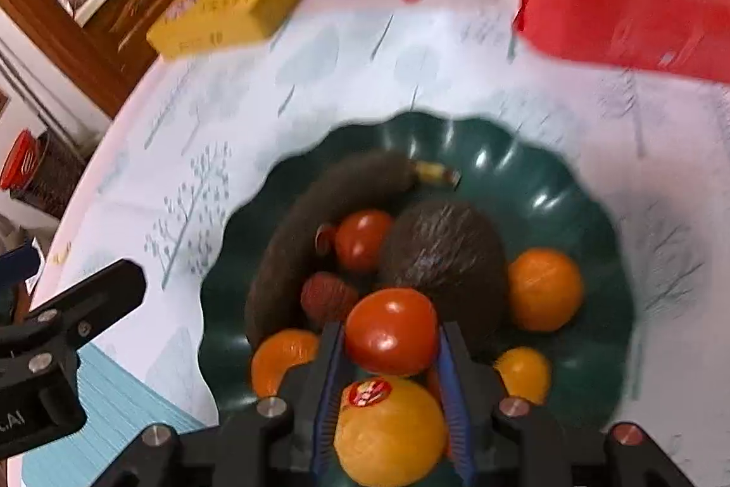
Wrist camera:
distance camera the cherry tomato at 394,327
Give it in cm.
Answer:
11
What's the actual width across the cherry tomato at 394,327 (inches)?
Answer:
1
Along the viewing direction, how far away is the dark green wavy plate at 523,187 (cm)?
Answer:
21
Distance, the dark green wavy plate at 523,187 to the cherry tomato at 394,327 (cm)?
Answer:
13
